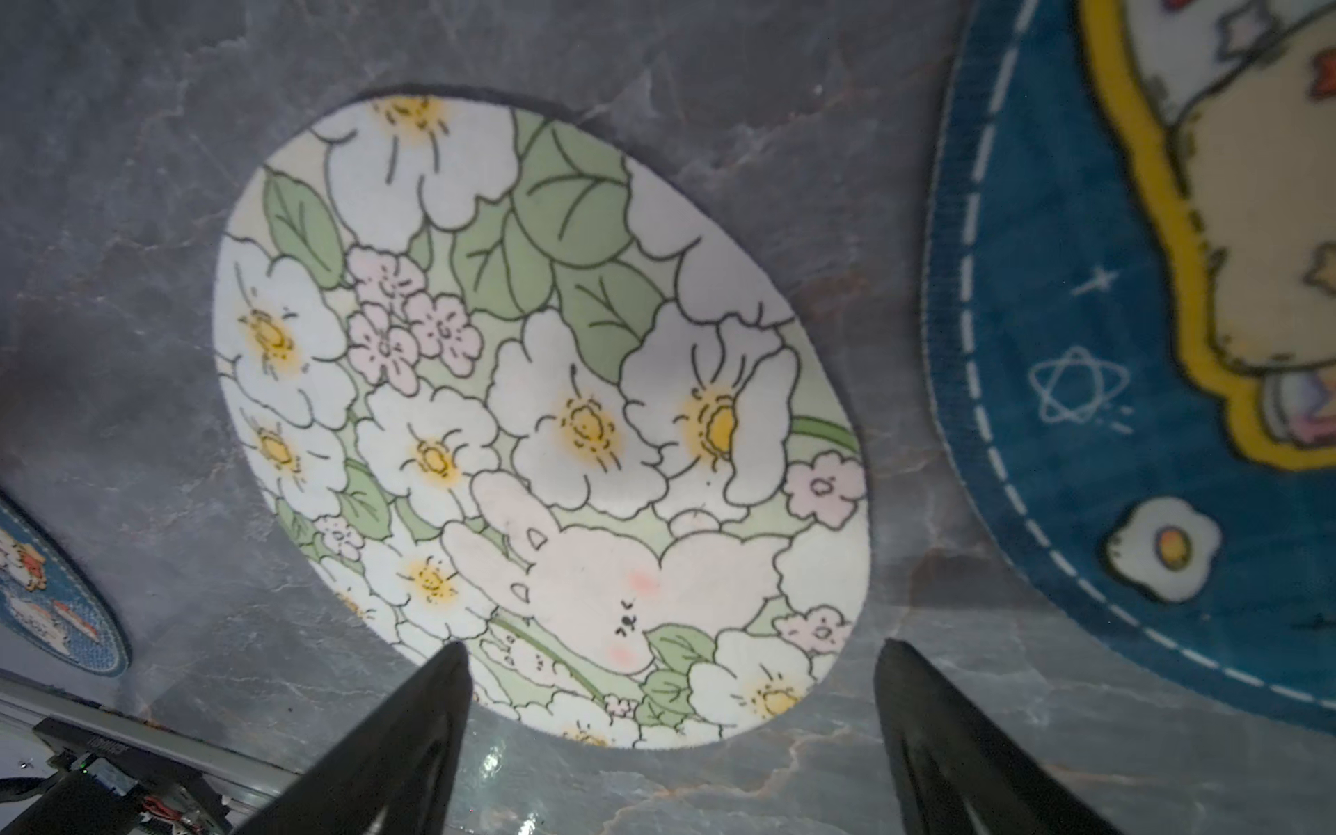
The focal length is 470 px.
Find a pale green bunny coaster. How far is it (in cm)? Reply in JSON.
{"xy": [540, 419], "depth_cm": 10.6}
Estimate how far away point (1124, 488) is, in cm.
8.0
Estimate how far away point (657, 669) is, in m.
0.13
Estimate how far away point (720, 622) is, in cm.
11.9
